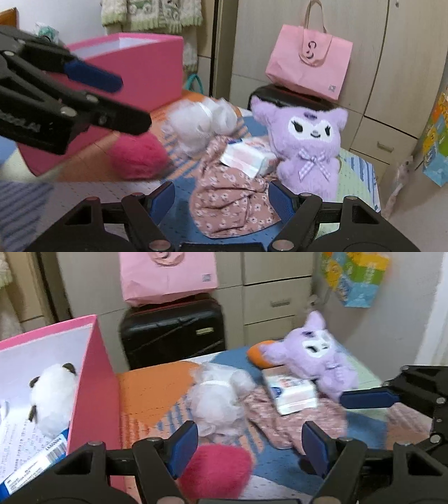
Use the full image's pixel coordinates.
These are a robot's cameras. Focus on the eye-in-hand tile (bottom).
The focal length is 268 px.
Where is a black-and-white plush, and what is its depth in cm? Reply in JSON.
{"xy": [53, 397], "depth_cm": 22.1}
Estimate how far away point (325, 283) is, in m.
1.11
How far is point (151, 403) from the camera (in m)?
0.31
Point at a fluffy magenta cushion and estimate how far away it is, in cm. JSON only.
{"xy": [217, 470], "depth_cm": 19.9}
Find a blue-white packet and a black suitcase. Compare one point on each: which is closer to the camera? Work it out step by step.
Blue-white packet: pixel (34, 465), depth ≈ 18.1 cm
Black suitcase: pixel (172, 332), depth ≈ 81.8 cm
Depths: 18.1 < 81.8
Closer: blue-white packet
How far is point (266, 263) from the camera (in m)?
1.05
